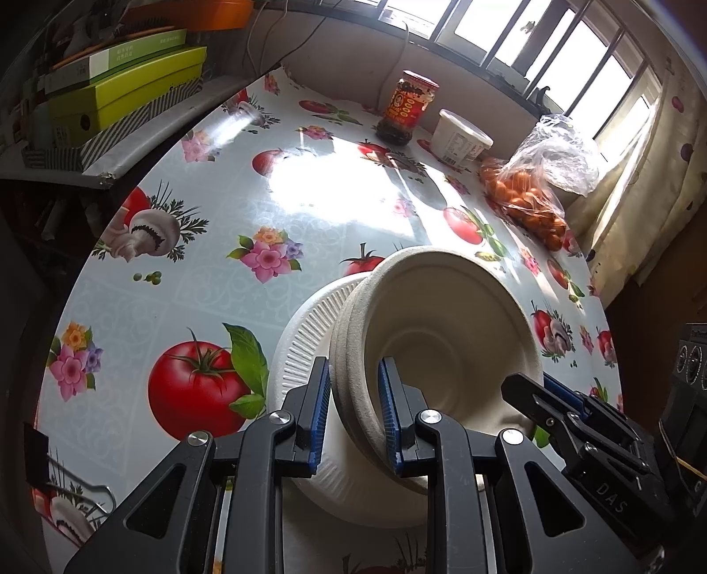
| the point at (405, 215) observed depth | 11.9 inches |
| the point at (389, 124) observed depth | 15.6 inches |
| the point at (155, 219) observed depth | 7.4 inches |
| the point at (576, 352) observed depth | 11.8 inches |
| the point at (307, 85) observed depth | 19.1 inches |
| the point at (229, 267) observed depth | 7.6 inches |
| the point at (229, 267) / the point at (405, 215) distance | 8.1 inches |
